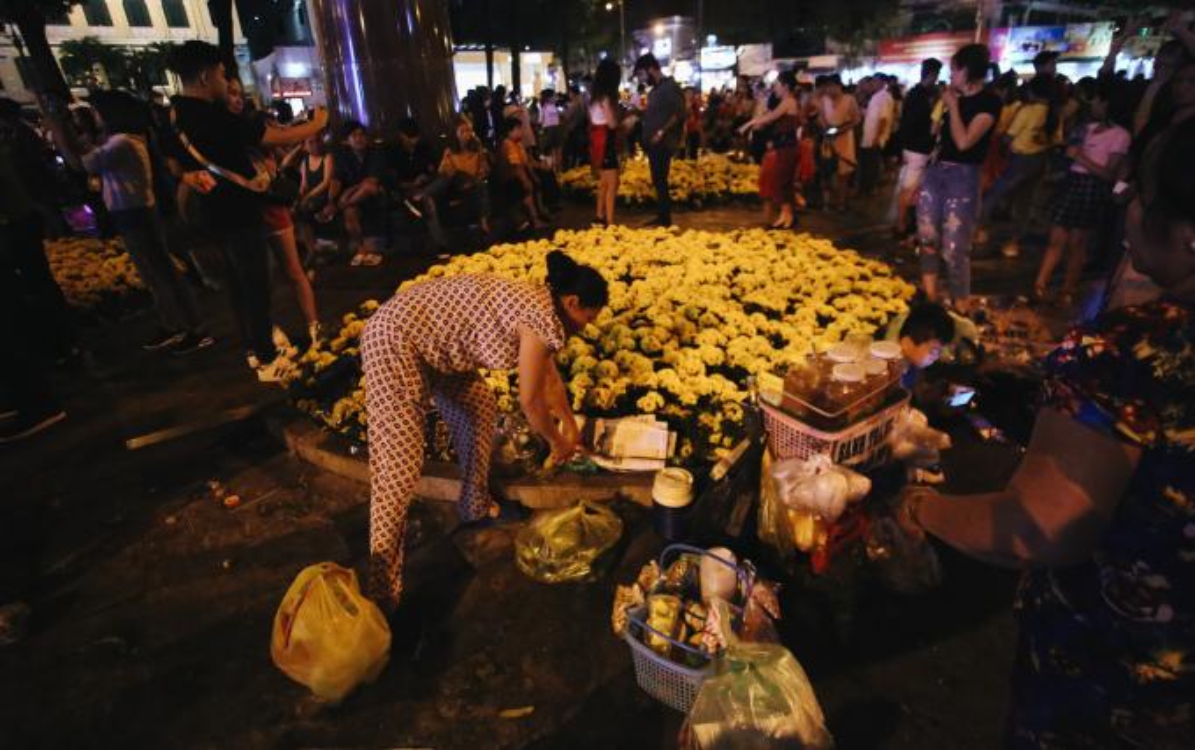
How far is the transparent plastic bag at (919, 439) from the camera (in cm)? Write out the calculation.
Edge pixels: (892, 421), (938, 461)
Physical span ≈ 30.2 cm
Span in pixels = sqrt((938 - 892)^2 + (461 - 421)^2) = 61 px
Focal length ≈ 630 px
Distance from the camera = focal length * physical span / span in pixels = 630 * 30.2 / 61 = 311.9 cm
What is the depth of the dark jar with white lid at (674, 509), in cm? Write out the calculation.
Edge pixels: (672, 466), (672, 541)
Physical span ≈ 38.4 cm
Span in pixels = 541 - 466 = 75 px
Distance from the camera = focal length * physical span / span in pixels = 630 * 38.4 / 75 = 322.6 cm
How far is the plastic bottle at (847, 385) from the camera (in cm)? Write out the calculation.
Edge pixels: (851, 362), (839, 415)
Physical span ≈ 24.0 cm
Span in pixels = sqrt((851 - 839)^2 + (415 - 362)^2) = 54 px
Distance from the camera = focal length * physical span / span in pixels = 630 * 24.0 / 54 = 280.0 cm
